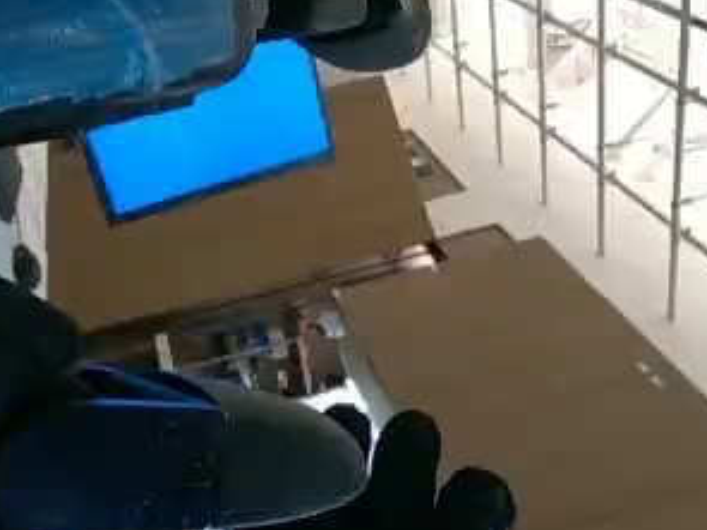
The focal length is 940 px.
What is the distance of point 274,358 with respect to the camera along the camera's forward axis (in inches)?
151.40

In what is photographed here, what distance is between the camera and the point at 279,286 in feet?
13.368

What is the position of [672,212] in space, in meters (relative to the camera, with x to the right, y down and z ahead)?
(1.239, -0.207, 3.829)

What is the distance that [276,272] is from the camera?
161.87 inches

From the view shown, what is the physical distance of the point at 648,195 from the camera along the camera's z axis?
405.8 cm

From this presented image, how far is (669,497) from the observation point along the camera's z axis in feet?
8.080

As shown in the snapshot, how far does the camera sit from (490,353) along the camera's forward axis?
3025 mm

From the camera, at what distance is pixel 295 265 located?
13.600 ft

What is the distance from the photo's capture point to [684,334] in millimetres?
3702

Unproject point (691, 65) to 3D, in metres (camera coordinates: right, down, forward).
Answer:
(1.235, -0.734, 3.601)

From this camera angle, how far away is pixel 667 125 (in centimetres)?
388.6

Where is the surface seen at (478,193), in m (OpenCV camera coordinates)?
(0.615, -0.363, 4.836)
